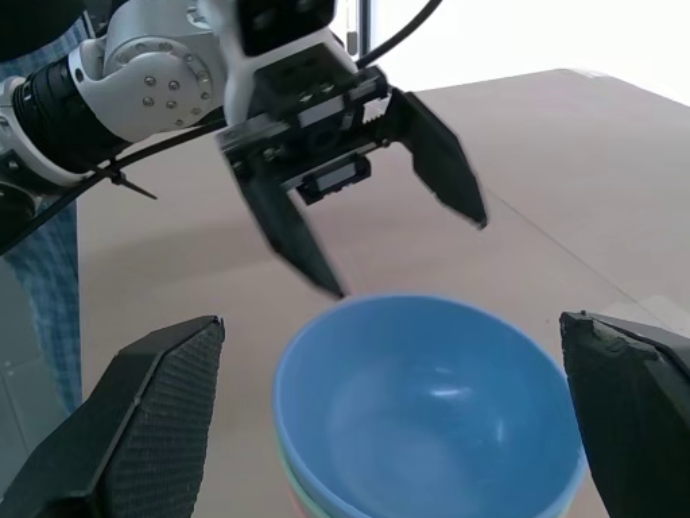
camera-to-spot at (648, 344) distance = 8 centimeters
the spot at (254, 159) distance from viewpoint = 23 centimeters
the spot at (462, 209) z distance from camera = 24 centimeters
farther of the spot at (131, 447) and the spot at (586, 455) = the spot at (586, 455)
